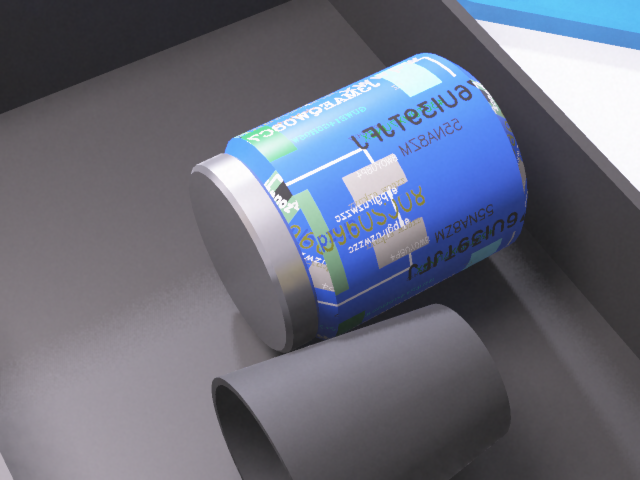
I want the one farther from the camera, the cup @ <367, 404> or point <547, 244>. Point <547, 244>.
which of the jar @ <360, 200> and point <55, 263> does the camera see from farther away Point <55, 263>.
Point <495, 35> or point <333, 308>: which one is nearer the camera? Point <333, 308>.
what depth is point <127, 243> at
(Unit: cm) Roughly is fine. Approx. 51 centimetres.
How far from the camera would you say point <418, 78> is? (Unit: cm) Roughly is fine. Approx. 46 centimetres.
